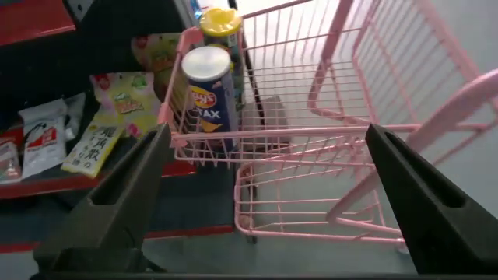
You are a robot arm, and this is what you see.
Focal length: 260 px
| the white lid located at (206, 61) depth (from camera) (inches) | 14.3 |
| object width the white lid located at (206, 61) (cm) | 6.8 |
